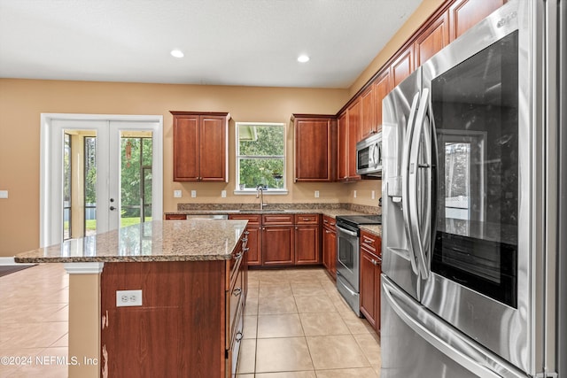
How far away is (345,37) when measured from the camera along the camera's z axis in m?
3.30

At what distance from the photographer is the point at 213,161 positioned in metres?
4.38

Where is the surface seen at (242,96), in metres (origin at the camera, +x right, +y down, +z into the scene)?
(-0.72, -1.63, 4.78)

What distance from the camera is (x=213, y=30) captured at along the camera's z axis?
315cm

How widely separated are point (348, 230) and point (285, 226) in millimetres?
1501

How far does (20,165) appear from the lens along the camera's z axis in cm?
448

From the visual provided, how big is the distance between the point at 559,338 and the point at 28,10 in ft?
14.9

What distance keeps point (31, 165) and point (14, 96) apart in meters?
1.17

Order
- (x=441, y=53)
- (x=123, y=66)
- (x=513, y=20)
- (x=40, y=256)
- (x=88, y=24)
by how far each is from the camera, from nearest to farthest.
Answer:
(x=513, y=20)
(x=441, y=53)
(x=40, y=256)
(x=88, y=24)
(x=123, y=66)

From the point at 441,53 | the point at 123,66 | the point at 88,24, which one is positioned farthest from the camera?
the point at 123,66

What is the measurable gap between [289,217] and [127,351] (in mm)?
3040

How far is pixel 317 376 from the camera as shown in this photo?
1.84 meters

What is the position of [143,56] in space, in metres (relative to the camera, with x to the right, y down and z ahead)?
(-1.93, -1.83, 3.75)

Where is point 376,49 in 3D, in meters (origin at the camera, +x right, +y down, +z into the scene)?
(1.21, -1.83, 3.56)

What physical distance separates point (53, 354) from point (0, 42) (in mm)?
3841

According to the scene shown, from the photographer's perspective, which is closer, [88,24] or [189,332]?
[189,332]

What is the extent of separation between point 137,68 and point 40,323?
3449 mm

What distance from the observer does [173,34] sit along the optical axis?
323 cm

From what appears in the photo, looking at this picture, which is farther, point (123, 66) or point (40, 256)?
point (123, 66)

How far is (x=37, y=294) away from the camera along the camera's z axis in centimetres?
317

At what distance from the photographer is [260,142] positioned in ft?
15.9

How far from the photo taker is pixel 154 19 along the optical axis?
2961 millimetres

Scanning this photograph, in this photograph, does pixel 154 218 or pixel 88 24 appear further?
pixel 154 218
